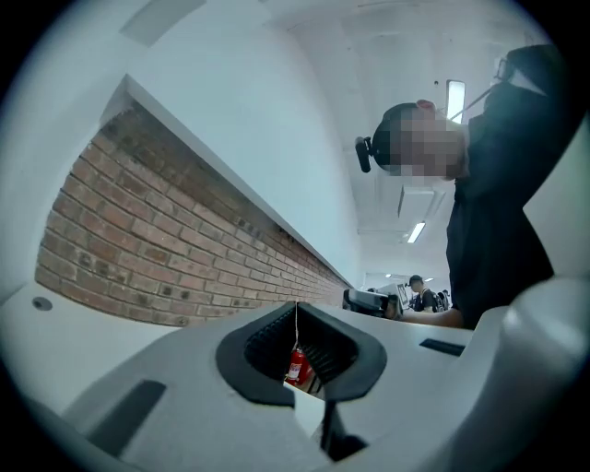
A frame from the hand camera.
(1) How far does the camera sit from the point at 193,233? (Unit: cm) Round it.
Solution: 49 cm
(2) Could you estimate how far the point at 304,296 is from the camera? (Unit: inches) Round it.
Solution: 54 in
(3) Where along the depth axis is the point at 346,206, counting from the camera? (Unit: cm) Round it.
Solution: 217 cm
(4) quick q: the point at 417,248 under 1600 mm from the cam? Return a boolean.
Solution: false
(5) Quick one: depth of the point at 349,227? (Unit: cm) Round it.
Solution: 252 cm
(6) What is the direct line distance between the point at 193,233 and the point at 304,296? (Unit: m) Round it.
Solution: 1.20 m
